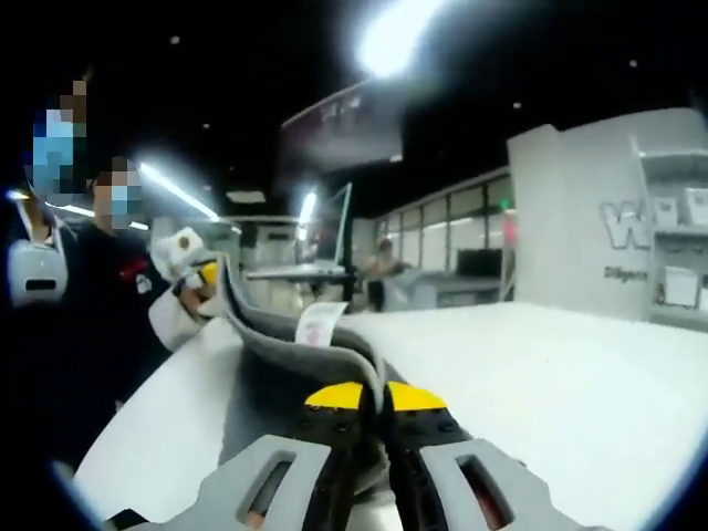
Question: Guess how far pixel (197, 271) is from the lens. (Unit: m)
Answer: It's 0.31 m away.

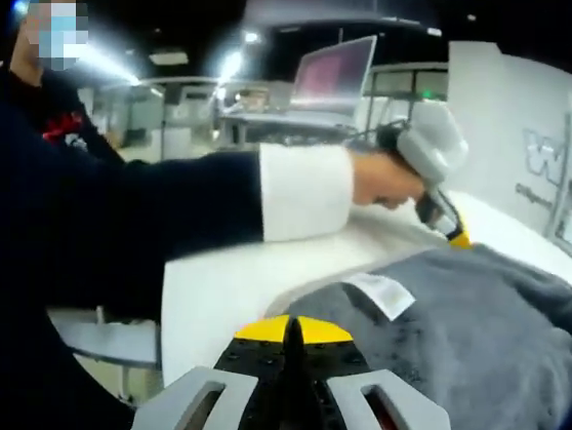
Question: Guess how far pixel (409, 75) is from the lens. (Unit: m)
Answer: It's 2.78 m away.

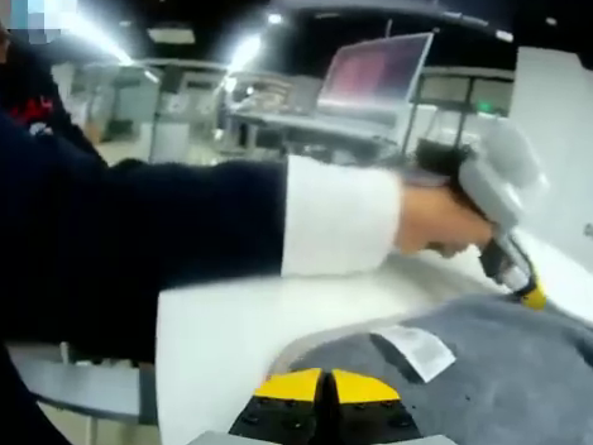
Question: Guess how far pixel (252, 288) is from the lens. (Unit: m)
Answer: It's 0.18 m away.

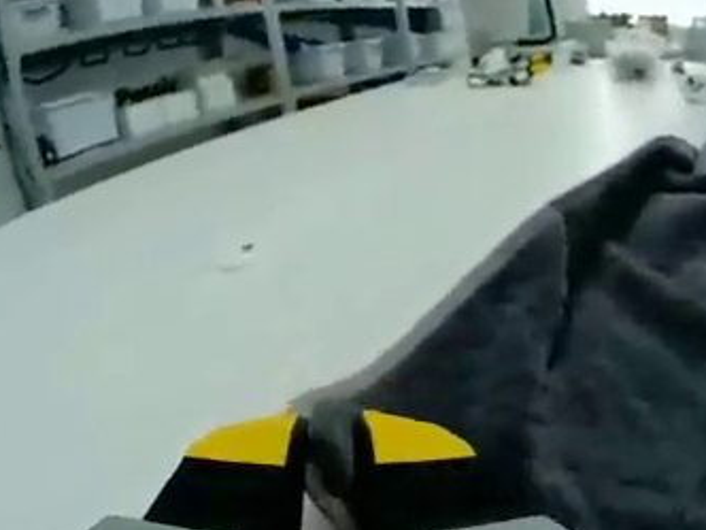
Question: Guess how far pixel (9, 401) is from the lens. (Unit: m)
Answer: It's 0.20 m away.

